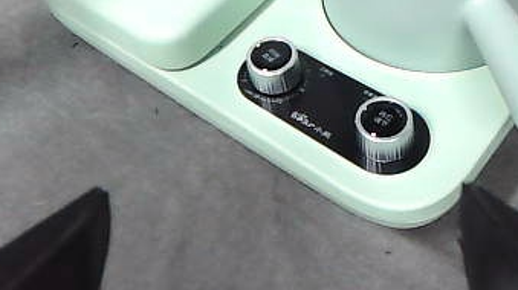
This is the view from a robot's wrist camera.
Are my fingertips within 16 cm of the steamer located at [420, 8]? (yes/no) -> No.
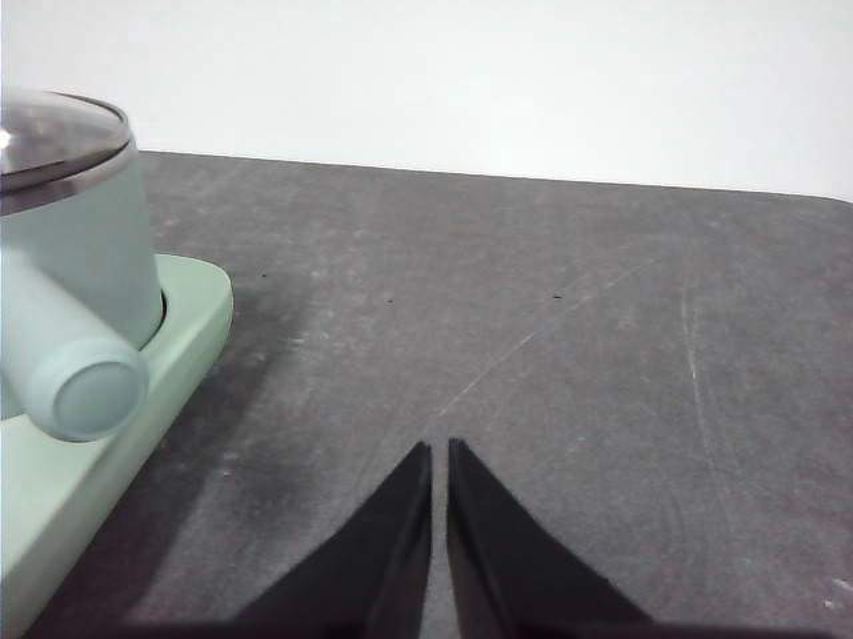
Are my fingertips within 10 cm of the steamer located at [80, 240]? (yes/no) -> No.
